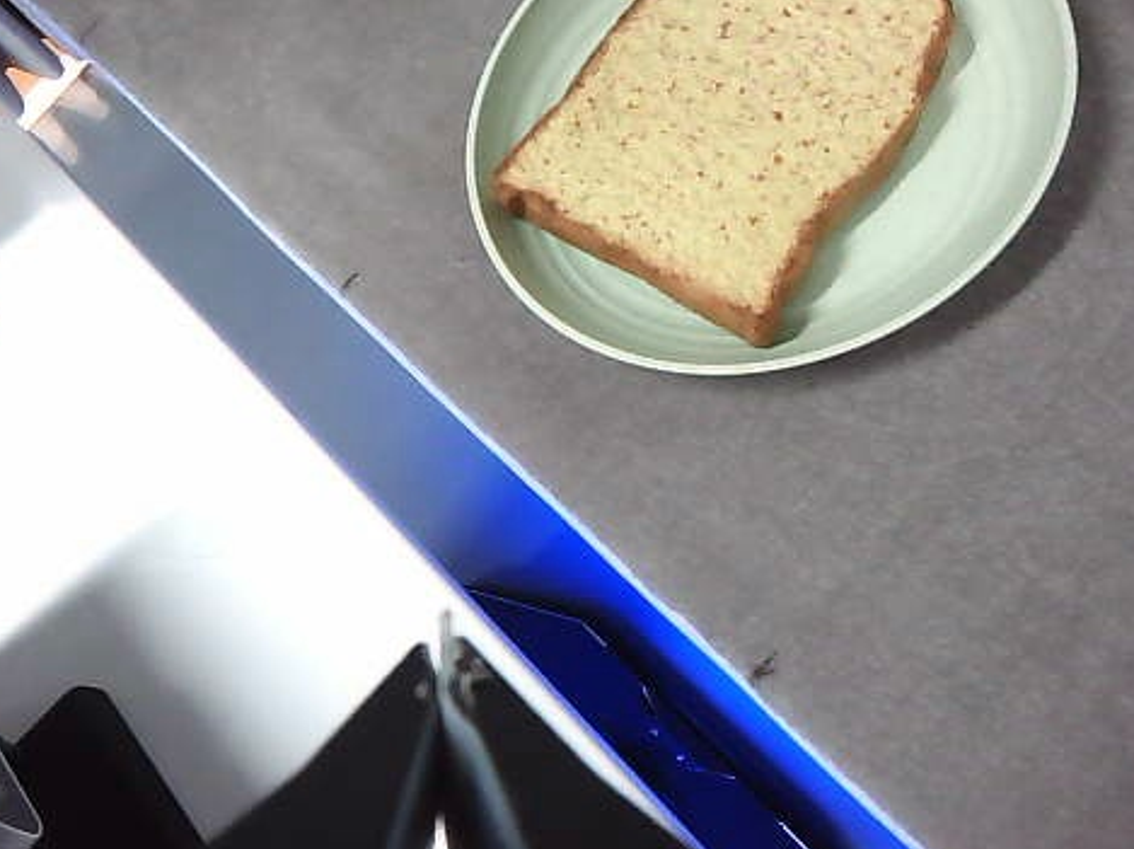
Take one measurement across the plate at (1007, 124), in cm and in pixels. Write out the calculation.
True size ≈ 20.4 cm
Opposite edges: (467, 129), (1069, 129)
Apparent size = 1069 - 467 = 602 px
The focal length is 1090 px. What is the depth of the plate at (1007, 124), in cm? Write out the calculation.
Depth = focal length × true size / apparent size = 1090 × 20.4 / 602 = 36.9 cm
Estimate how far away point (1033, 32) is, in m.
0.351
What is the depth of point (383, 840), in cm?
8.5
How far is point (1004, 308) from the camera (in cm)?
33.9
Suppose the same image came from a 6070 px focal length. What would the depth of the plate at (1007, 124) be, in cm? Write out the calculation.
Depth = focal length × true size / apparent size = 6070 × 20.4 / 602 = 205.7 cm
